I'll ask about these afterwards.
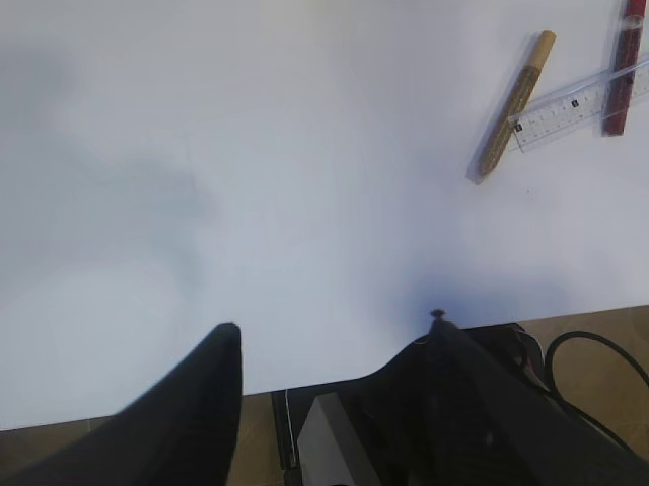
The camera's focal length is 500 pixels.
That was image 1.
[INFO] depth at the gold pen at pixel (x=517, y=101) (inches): 15.0
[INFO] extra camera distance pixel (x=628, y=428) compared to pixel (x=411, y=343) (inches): 37.8
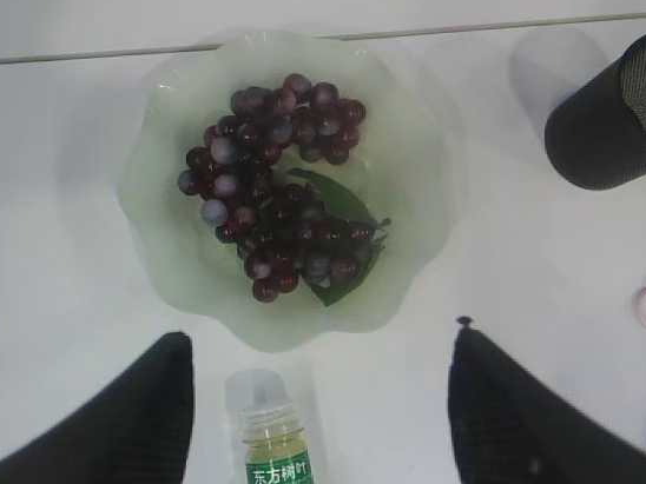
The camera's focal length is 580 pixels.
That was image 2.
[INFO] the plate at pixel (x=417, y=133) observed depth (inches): 16.1
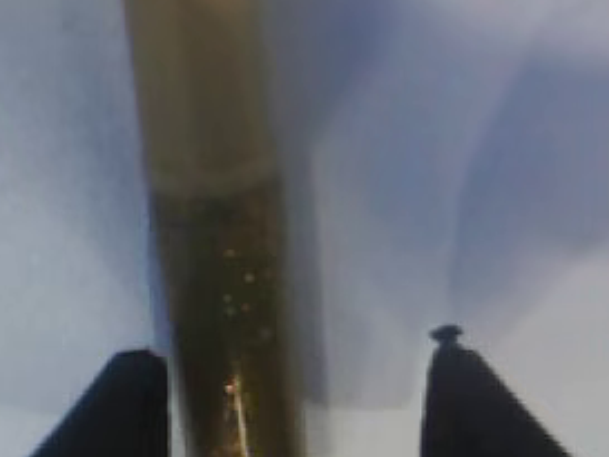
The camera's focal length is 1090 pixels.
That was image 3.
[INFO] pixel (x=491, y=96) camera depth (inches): 4.5
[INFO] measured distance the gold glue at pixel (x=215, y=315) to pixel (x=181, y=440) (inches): 0.9
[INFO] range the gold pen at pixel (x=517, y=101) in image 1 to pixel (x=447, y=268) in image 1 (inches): 5.4
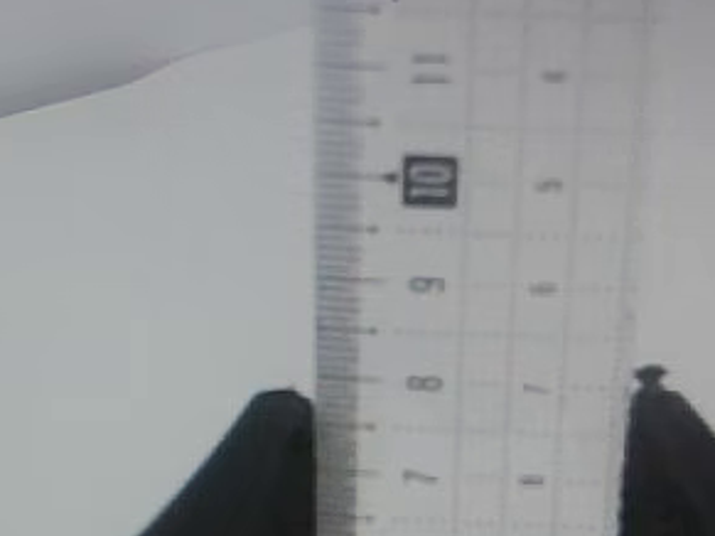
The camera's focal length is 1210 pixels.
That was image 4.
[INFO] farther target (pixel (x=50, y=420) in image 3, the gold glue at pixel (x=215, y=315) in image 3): pixel (x=50, y=420) in image 3
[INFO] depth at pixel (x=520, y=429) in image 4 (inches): 4.6
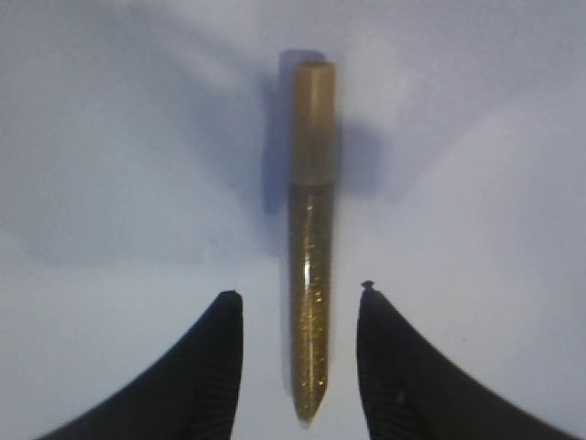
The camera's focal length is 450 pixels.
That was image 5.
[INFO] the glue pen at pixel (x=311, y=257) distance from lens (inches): 5.5
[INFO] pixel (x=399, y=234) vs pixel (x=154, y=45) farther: pixel (x=399, y=234)
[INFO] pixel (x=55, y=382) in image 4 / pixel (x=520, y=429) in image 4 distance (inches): 15.2
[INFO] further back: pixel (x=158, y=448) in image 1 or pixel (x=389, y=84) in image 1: pixel (x=389, y=84) in image 1
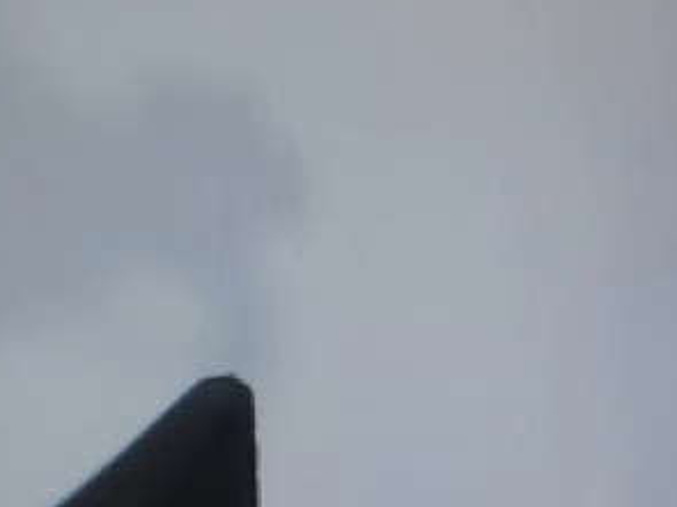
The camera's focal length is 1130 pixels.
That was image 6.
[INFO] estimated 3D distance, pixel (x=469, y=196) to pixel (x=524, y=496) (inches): 3.8
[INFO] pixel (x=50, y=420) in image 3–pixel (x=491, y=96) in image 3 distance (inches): 2.6
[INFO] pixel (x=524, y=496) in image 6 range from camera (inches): 14.3
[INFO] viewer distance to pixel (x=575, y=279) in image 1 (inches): 15.3
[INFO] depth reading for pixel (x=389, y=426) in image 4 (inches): 4.6
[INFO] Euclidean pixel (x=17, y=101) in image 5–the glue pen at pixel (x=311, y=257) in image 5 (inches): 3.7
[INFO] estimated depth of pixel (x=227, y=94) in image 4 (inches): 29.3
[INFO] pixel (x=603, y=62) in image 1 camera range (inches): 15.8
